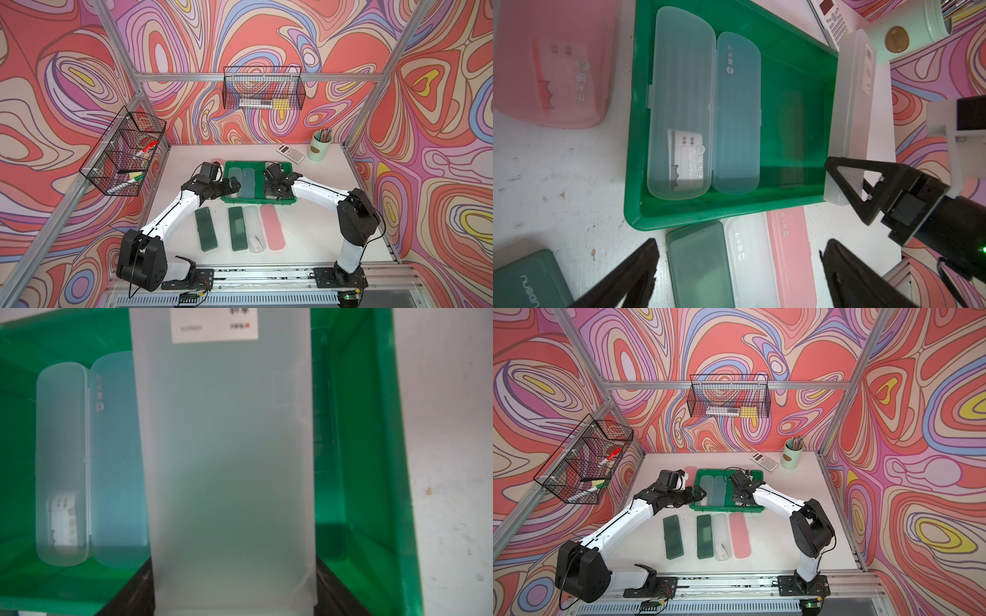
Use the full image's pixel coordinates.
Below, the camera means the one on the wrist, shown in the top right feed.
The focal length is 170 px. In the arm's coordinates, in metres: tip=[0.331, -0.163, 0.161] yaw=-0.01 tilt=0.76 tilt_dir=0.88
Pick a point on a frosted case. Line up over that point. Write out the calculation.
Frosted case: at (679, 106)
Spot straight below the gripper: (695, 214)
Gap right in the image ≈ -0.010 m
Gap up in the image ≈ 0.113 m
Image right, in the arm's axes = (cos(yaw), sin(yaw)) = (cos(-0.01), sin(-0.01)) = (1.000, -0.010)
Image up, in the arm's axes = (-sin(yaw), cos(yaw)) = (0.010, 1.000)
Move = gap right × image right + gap up × image up = -0.010 × (1.000, -0.010) + 0.113 × (0.010, 1.000) = (-0.009, 0.113) m
Goal = tip + move = (0.331, -0.163) + (-0.009, 0.113) = (0.322, -0.050) m
Distance to move = √((-0.009)² + 0.113²) = 0.113 m
Already lined up (within 0.02 m)? 0.113 ≥ 0.02, so no
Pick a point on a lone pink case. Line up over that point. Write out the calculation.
Lone pink case: at (551, 66)
Spot straight below the gripper: (695, 214)
Gap right in the image ≈ -0.120 m
Gap up in the image ≈ 0.127 m
Image right, in the arm's axes = (cos(yaw), sin(yaw)) = (cos(-0.01), sin(-0.01)) = (1.000, -0.010)
Image up, in the arm's axes = (-sin(yaw), cos(yaw)) = (0.010, 1.000)
Move = gap right × image right + gap up × image up = -0.120 × (1.000, -0.010) + 0.127 × (0.010, 1.000) = (-0.119, 0.128) m
Goal = tip + move = (0.331, -0.163) + (-0.119, 0.128) = (0.212, -0.035) m
Distance to move = √((-0.119)² + 0.128²) = 0.175 m
Already lined up (within 0.02 m)? 0.175 ≥ 0.02, so no
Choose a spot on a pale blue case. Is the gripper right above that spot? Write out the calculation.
Pale blue case: at (736, 112)
Spot straight below the gripper: (695, 214)
Gap right in the image ≈ 0.071 m
Gap up in the image ≈ 0.119 m
Image right, in the arm's axes = (cos(yaw), sin(yaw)) = (cos(-0.01), sin(-0.01)) = (1.000, -0.010)
Image up, in the arm's axes = (-sin(yaw), cos(yaw)) = (0.010, 1.000)
Move = gap right × image right + gap up × image up = 0.071 × (1.000, -0.010) + 0.119 × (0.010, 1.000) = (0.072, 0.118) m
Goal = tip + move = (0.331, -0.163) + (0.072, 0.118) = (0.403, -0.045) m
Distance to move = √(0.072² + 0.118²) = 0.138 m
Lined up (within 0.02 m)? 0.138 ≥ 0.02, so no
